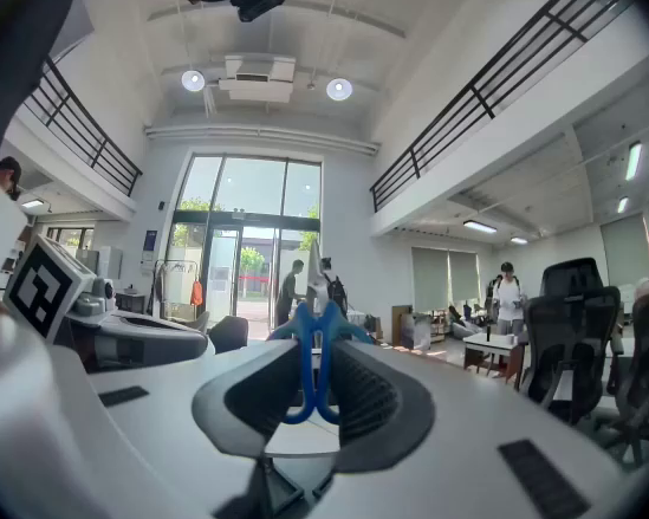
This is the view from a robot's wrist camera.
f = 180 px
Find the depth of pixel (384, 339). I need it in feet.
12.8 ft
Give the depth of pixel (333, 177) relative to the camera. I need it in feet.
13.7 ft
Please report the distance between the lens and pixel (238, 173). I need it in feet.
12.5 ft
Give me the depth of pixel (459, 190). I need it in feet.
6.6 ft
Quick one: pixel (449, 315) or pixel (177, 292), which is farther out from the camera?
pixel (449, 315)
how far away is pixel (238, 231) from the camera in this shot
I need it in feet.
12.0 ft
